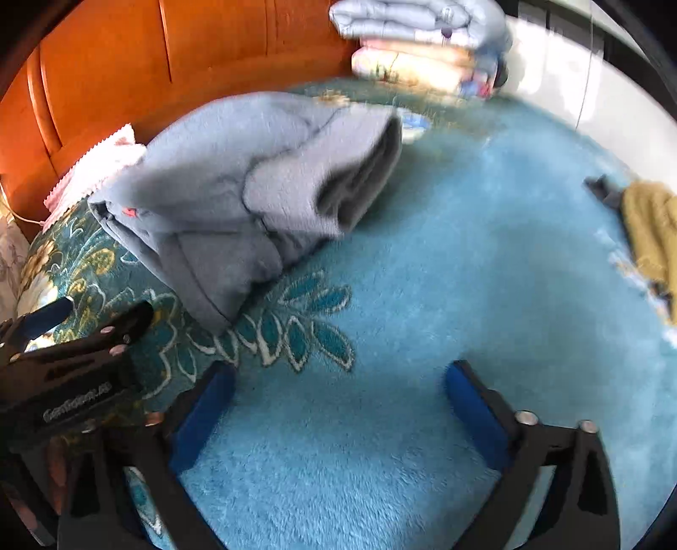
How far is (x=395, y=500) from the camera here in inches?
2.75

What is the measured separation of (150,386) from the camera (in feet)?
0.313

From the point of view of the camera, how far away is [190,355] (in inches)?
4.21

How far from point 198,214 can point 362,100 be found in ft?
1.505

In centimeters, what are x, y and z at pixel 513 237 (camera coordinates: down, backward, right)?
(-3.7, -15.0, 12.3)

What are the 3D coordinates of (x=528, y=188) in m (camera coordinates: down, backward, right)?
(-0.106, -0.199, 0.196)

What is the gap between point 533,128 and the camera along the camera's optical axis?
416 mm

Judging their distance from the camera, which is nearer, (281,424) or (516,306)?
(281,424)

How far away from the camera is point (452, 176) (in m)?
0.202

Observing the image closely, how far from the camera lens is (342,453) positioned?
0.272 feet

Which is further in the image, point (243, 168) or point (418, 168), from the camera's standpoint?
point (418, 168)

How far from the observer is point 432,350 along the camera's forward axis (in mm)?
106

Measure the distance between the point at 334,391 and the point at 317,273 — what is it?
0.202 ft

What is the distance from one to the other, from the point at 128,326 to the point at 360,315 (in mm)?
119

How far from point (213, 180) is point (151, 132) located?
507 millimetres

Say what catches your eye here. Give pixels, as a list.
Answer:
- mustard garment (652, 229)

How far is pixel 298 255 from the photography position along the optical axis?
0.137 metres

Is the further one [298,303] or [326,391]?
[298,303]
